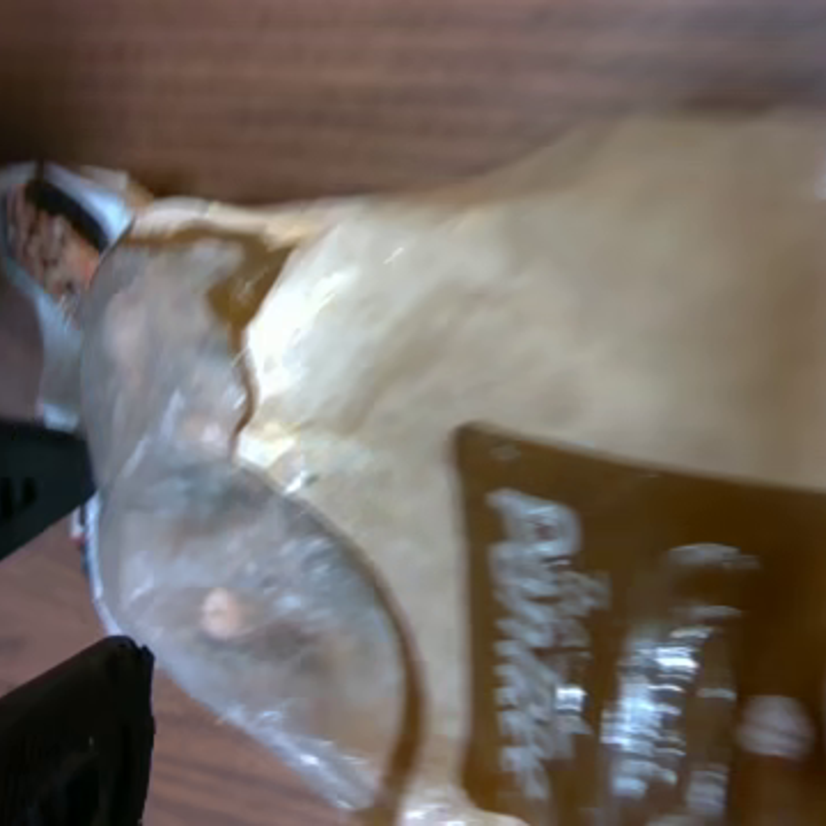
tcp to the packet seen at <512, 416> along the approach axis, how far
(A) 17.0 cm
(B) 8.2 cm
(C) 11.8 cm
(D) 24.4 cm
(B) 8.2 cm

